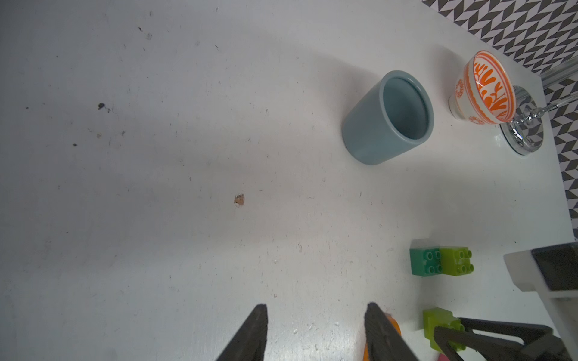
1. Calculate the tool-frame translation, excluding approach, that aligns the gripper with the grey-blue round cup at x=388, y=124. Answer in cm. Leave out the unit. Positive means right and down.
(7.9, -5.6)
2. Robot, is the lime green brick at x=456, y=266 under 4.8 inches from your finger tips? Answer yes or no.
No
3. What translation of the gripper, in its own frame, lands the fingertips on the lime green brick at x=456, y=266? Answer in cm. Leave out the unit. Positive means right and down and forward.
(18.8, 10.3, 12.8)
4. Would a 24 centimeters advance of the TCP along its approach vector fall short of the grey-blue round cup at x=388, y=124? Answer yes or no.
No
